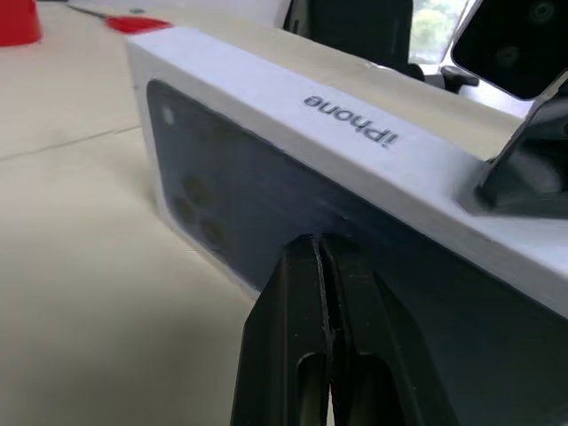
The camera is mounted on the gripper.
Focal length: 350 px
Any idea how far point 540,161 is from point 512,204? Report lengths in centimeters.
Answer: 1.1 centimeters
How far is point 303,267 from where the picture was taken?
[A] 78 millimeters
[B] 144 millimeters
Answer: [A]
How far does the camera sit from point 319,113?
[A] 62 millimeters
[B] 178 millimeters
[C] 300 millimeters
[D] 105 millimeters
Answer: [D]
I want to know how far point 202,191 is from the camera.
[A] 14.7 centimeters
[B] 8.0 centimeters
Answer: [A]
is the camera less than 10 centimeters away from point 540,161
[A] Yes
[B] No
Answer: [A]
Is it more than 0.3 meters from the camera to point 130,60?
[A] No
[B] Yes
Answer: [A]
